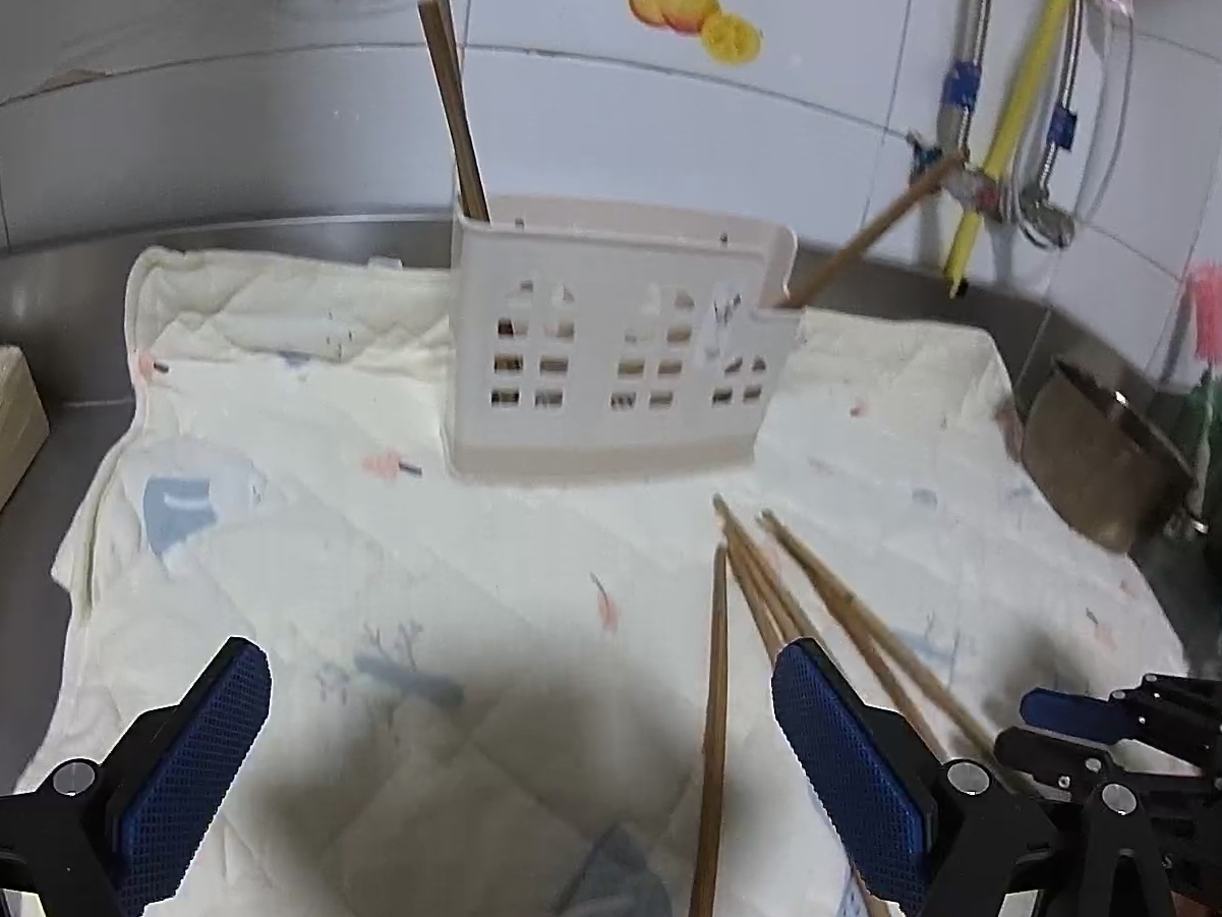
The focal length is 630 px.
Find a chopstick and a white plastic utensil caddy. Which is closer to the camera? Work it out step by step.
Chopstick: pixel (432, 9), depth ≈ 18.0 cm
White plastic utensil caddy: pixel (619, 340), depth ≈ 29.8 cm
Comparison: 18.0 < 29.8
Closer: chopstick
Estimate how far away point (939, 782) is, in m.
0.061
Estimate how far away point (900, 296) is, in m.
0.456
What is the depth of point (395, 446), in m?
0.354
